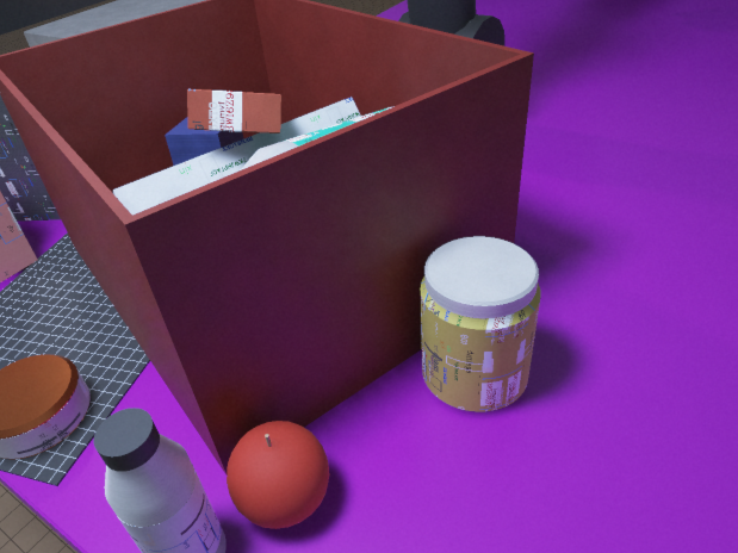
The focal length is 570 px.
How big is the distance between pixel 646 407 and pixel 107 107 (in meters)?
0.594

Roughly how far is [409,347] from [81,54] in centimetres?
44.7

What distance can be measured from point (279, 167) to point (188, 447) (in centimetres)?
24.4

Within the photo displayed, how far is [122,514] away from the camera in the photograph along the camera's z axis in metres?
0.296

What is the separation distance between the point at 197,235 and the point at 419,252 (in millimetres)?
182

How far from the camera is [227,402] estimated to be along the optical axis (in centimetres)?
37.1

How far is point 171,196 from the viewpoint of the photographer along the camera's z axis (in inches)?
17.50

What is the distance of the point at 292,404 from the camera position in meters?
0.416

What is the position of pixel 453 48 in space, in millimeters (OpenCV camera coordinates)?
(66, -180, 452)

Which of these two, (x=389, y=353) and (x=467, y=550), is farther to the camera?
(x=389, y=353)

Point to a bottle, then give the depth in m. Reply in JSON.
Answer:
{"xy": [160, 499], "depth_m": 0.296}

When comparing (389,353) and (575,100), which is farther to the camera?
(575,100)

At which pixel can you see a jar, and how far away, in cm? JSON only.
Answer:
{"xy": [478, 322], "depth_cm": 38.1}

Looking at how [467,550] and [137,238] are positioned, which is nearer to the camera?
[137,238]

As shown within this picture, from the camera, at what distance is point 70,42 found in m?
0.558

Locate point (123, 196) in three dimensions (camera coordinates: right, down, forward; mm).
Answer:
(-189, -62, 428)

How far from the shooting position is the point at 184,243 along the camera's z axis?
0.295 meters

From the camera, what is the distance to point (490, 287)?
38.2cm

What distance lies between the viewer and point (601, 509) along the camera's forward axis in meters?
0.376
